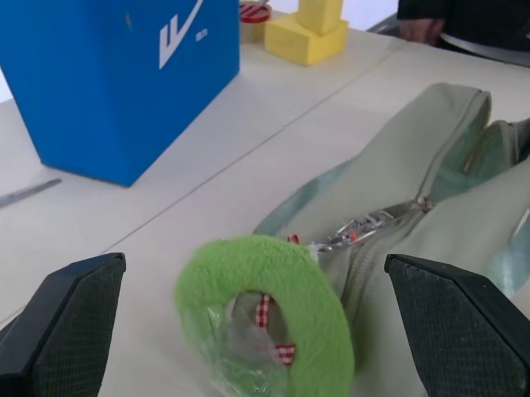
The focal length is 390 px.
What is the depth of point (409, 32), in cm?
69.6
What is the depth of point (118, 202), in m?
0.404
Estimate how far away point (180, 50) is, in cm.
42.6
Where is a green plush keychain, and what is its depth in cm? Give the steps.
Position in the image: (266, 265)
Endpoints: (210, 365), (332, 290)
Span in pixels = sqrt((332 - 210)**2 + (365 - 290)**2) = 143 px
Real span ~ 4.9 cm
Distance = focal length * real span / span in pixels = 390 * 4.9 / 143 = 13.4 cm
